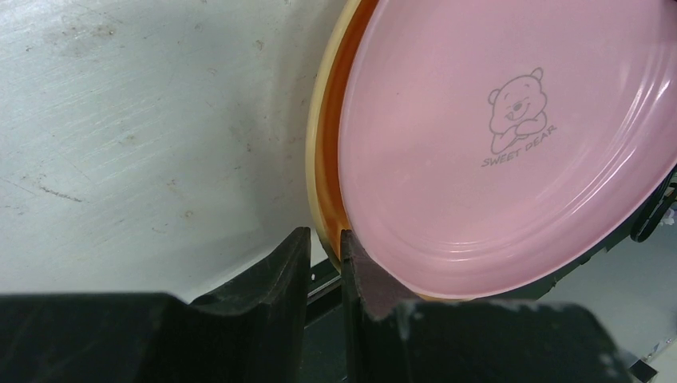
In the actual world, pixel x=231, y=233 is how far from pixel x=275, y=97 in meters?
0.062
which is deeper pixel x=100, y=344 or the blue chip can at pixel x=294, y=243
Not visible.
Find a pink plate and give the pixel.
x=495, y=159
